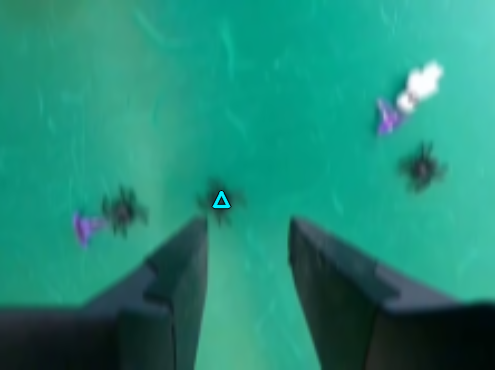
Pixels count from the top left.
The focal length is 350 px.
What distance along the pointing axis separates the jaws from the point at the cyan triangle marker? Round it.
13 cm
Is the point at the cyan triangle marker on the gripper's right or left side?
left
